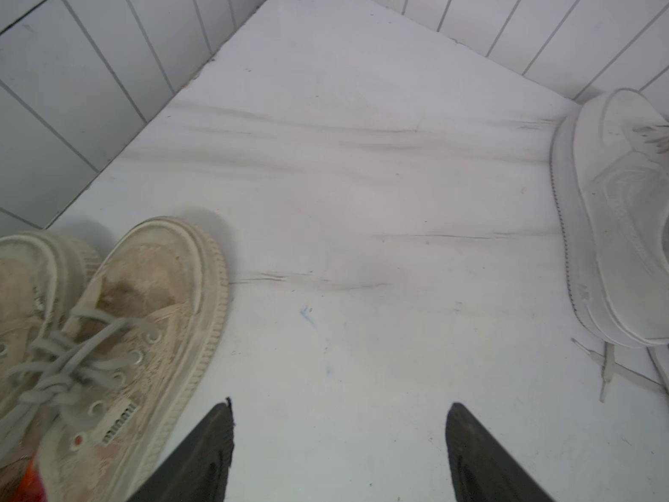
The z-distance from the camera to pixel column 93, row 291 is 19 cm.
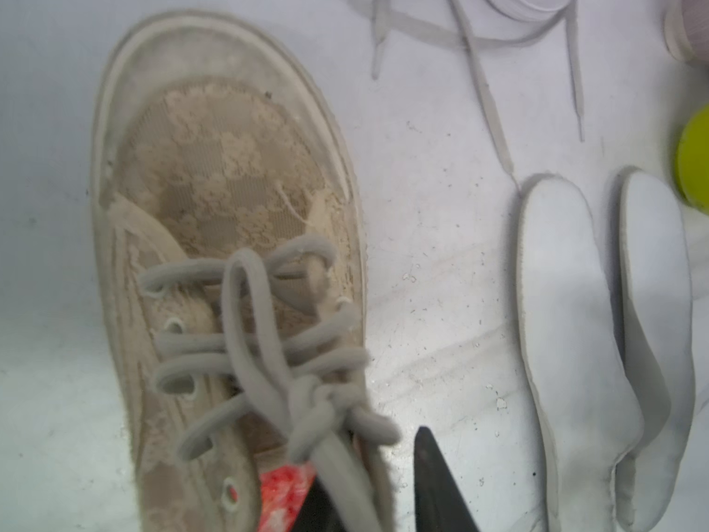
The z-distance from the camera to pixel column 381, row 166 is 18 cm.
